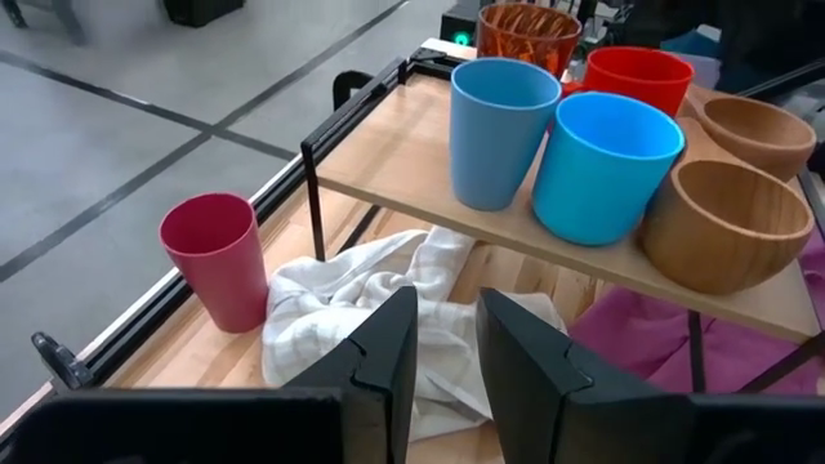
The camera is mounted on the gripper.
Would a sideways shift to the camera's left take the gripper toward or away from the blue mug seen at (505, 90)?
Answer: away from
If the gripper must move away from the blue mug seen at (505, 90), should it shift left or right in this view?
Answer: left
